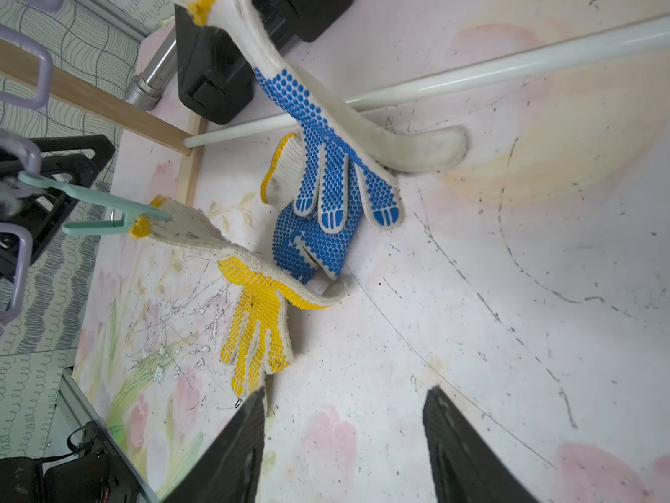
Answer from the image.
The arm must reach the white rod at column 551, row 56, starting from the glove at column 258, row 350; which direction across the image is that, left or right?
=> right
If you convert top-origin pixel y to y-up coordinates using y' = height - y, which has the larger y', the white rod at column 551, row 56 or the glove at column 258, row 350?
=> the white rod
To bring the glove at column 258, row 350 and the gripper together by moving only the gripper, which way should it go in the camera view: right or left?
=> left
If a grayscale depth render shows close things white and distant things black, which would be whiter, the glove at column 258, row 350 or the white rod at column 551, row 56?
=> the white rod
With only the camera's flash lighting them and equally reflective surfaces, which should I tell someone will look brighter, the glove at column 258, row 350 or the white rod at column 551, row 56?
=> the white rod
If the items were numbered upward starting from the bottom of the picture, which of the glove at column 258, row 350 or the white rod at column 551, row 56 gets the smaller number?
=> the glove
